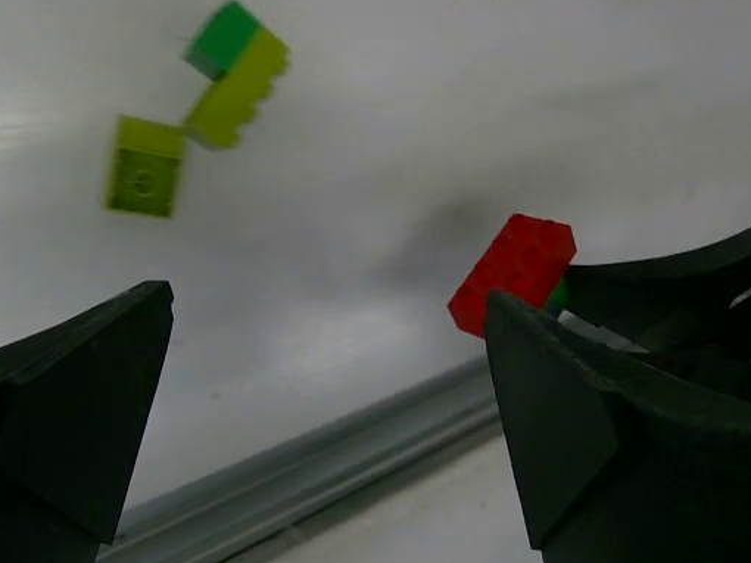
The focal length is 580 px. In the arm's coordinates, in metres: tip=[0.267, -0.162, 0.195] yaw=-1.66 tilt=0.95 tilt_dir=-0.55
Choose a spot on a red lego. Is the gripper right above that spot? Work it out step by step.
Red lego: at (526, 261)
Where the gripper would land: (153, 246)
Gap right in the picture ≈ 0.142 m
Gap up in the picture ≈ -0.003 m
Picture right, in the arm's axes = (cos(yaw), sin(yaw)) = (cos(-1.66), sin(-1.66)) = (-0.089, -0.996)
Picture up, in the arm's axes = (-sin(yaw), cos(yaw)) = (0.996, -0.089)
Move = gap right × picture right + gap up × picture up = 0.142 × (-0.089, -0.996) + (-0.003) × (0.996, -0.089) = (-0.016, -0.141) m
Goal = tip + move = (0.267, -0.162) + (-0.016, -0.141) = (0.251, -0.303) m
Distance to move = √((-0.016)² + (-0.141)²) = 0.142 m
Lined up (within 0.02 m)? 0.142 ≥ 0.02, so no
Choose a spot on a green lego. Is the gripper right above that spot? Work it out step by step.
Green lego: at (149, 148)
Where the gripper would land: (153, 246)
Gap right in the picture ≈ -0.006 m
Gap up in the picture ≈ 0.050 m
Picture right, in the arm's axes = (cos(yaw), sin(yaw)) = (cos(-1.66), sin(-1.66)) = (-0.089, -0.996)
Picture up, in the arm's axes = (-sin(yaw), cos(yaw)) = (0.996, -0.089)
Move = gap right × picture right + gap up × picture up = -0.006 × (-0.089, -0.996) + 0.050 × (0.996, -0.089) = (0.050, 0.002) m
Goal = tip + move = (0.267, -0.162) + (0.050, 0.002) = (0.317, -0.160) m
Distance to move = √(0.050² + 0.002²) = 0.050 m
Lined up (within 0.02 m)? 0.050 ≥ 0.02, so no
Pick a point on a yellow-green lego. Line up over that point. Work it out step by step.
Yellow-green lego: at (227, 103)
Where the gripper would land: (153, 246)
Gap right in the picture ≈ 0.029 m
Gap up in the picture ≈ 0.072 m
Picture right, in the arm's axes = (cos(yaw), sin(yaw)) = (cos(-1.66), sin(-1.66)) = (-0.089, -0.996)
Picture up, in the arm's axes = (-sin(yaw), cos(yaw)) = (0.996, -0.089)
Move = gap right × picture right + gap up × picture up = 0.029 × (-0.089, -0.996) + 0.072 × (0.996, -0.089) = (0.069, -0.035) m
Goal = tip + move = (0.267, -0.162) + (0.069, -0.035) = (0.336, -0.197) m
Distance to move = √(0.069² + (-0.035)²) = 0.077 m
Lined up before the move (within 0.02 m)? 0.077 ≥ 0.02, so no
